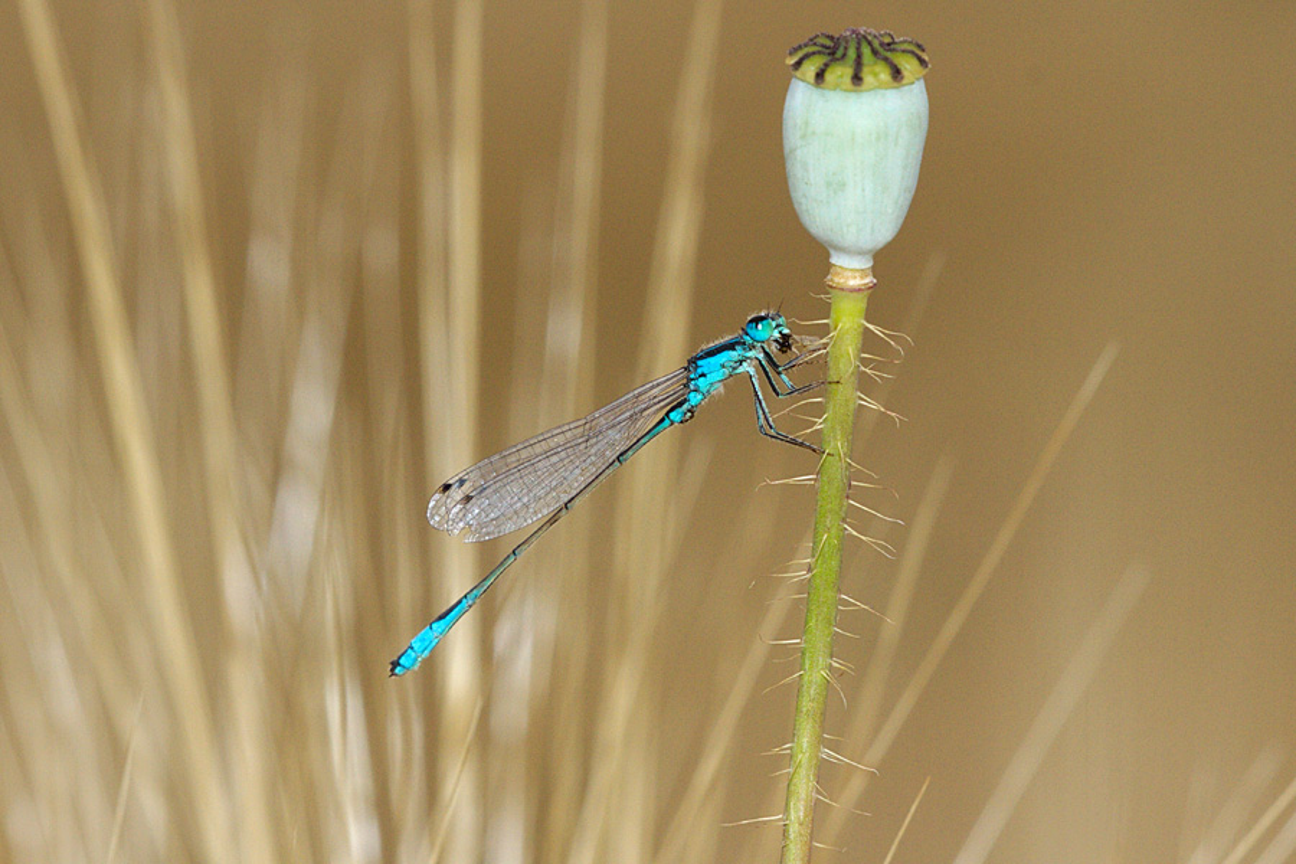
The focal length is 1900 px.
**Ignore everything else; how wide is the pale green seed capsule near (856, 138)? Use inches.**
Around 0.3 inches.

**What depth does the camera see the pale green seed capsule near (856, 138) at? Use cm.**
Around 11.5 centimeters.

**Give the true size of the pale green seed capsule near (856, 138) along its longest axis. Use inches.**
Around 0.6 inches.

